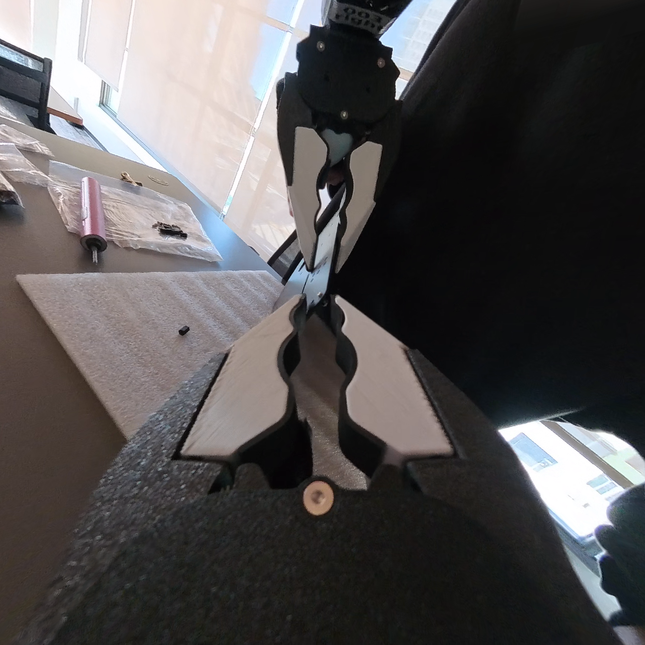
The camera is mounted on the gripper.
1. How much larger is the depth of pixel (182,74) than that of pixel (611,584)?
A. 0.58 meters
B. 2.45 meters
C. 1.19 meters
B.
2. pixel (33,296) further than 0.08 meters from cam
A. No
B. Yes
B.
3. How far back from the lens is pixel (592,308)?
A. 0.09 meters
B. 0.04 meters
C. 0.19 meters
C.
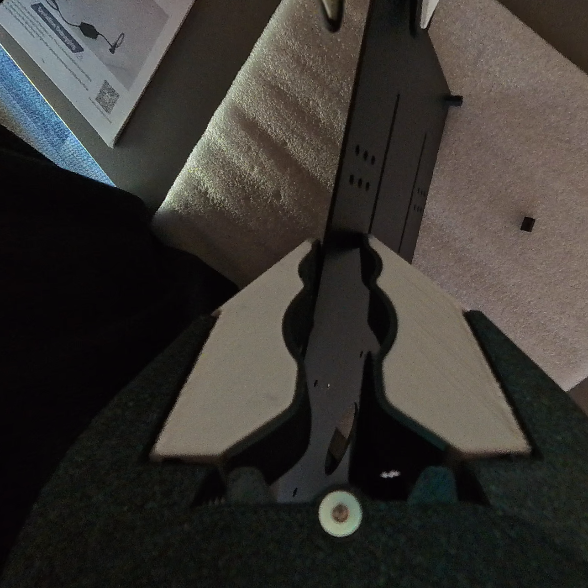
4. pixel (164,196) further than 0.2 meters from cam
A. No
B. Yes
B.
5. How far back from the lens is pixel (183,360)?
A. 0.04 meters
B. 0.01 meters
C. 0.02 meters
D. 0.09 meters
D.
